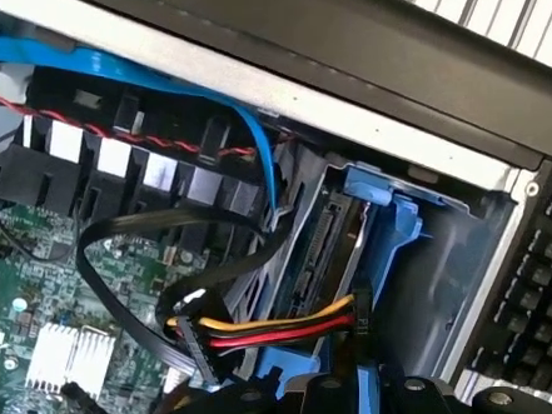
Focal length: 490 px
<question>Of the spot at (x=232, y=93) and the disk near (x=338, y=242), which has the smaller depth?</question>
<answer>Closer: the spot at (x=232, y=93)</answer>
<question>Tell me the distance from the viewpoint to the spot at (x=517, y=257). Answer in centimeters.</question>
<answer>Estimated at 34 cm.</answer>
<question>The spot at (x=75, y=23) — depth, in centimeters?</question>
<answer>Approximately 15 cm.</answer>
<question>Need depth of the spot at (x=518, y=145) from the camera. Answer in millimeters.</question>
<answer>163 mm, roughly.</answer>
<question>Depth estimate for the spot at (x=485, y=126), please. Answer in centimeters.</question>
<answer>Its depth is about 16 cm.</answer>
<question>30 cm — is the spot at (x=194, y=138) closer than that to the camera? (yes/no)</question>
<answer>yes</answer>
